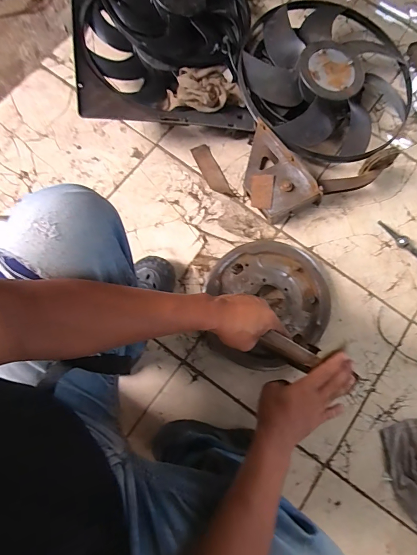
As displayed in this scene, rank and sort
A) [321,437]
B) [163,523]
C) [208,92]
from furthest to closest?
[208,92] > [321,437] > [163,523]

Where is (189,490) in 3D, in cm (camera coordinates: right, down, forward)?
(-2.3, 28.9, 43.8)

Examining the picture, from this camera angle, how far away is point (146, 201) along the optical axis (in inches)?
32.81

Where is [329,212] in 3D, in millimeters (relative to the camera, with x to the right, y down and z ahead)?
(320, -170, 813)

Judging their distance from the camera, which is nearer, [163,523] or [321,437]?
[163,523]

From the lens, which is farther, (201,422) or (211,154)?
(211,154)

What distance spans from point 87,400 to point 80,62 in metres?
0.76

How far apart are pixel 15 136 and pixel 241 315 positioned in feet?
2.56

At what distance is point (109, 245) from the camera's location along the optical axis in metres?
0.40

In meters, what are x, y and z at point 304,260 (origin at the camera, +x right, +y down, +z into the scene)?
(0.234, -0.041, 0.756)

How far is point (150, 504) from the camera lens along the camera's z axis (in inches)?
15.88

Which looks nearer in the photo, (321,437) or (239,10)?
(321,437)

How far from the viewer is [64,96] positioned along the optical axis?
890 mm

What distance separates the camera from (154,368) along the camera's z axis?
75.1cm

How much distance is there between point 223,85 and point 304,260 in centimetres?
47.9

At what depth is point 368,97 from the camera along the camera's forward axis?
2.823 feet

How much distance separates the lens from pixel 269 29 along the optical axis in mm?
813

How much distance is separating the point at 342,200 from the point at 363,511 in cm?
73.8

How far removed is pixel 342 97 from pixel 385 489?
923 mm

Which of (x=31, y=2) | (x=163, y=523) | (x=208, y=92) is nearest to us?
(x=163, y=523)

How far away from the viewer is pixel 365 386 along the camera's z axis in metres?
0.72

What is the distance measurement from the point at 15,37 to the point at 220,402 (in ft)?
3.45

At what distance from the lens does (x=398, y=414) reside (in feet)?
2.29
